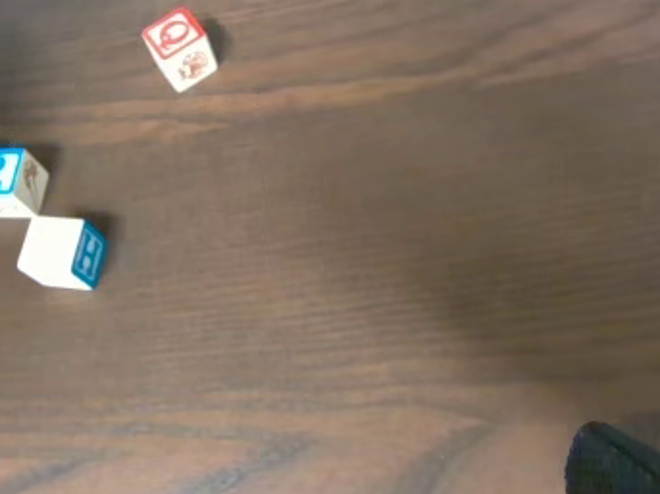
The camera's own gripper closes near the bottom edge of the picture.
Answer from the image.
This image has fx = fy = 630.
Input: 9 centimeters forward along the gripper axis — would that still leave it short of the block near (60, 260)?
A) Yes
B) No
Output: A
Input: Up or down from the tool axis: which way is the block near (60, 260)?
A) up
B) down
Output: B
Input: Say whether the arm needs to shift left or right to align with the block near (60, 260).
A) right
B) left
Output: B
